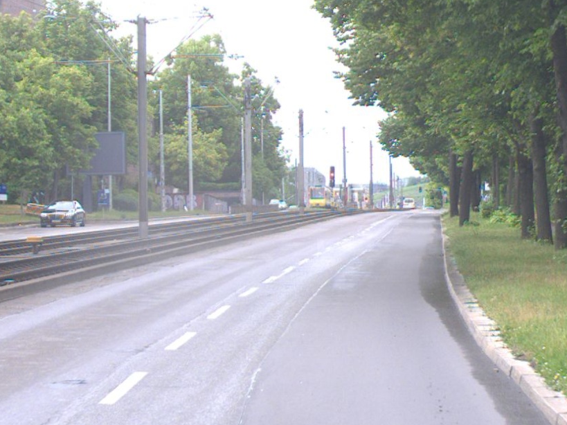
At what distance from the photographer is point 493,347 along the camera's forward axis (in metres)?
23.7

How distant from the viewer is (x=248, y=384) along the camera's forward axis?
19086 mm

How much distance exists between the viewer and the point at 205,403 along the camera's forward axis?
1750 cm

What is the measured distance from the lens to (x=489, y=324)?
27067 millimetres

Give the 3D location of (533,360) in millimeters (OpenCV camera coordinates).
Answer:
(2161, 1273, 20473)

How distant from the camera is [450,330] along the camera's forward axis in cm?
2670

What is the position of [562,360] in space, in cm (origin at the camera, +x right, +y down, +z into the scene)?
(225, 119, 1909)

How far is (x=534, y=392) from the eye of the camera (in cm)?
1826

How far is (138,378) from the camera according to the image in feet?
64.5

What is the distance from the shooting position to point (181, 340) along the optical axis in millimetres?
24639

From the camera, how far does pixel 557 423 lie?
15.9 m
